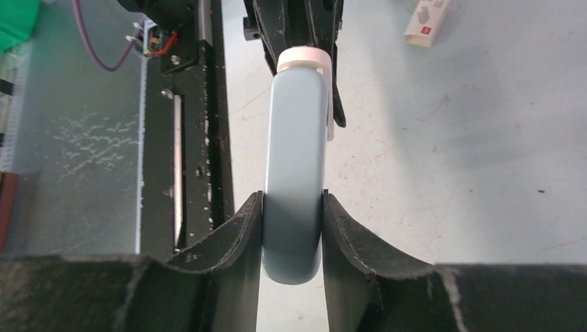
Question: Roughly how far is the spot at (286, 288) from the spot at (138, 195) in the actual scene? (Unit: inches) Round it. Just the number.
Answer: 10

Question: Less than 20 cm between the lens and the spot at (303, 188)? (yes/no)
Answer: Yes.

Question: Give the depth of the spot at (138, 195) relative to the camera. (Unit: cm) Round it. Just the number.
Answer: 44

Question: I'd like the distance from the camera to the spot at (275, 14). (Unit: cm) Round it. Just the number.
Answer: 18

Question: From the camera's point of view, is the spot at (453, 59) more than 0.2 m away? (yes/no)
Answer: Yes.

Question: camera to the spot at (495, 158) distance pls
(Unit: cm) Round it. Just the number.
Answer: 29

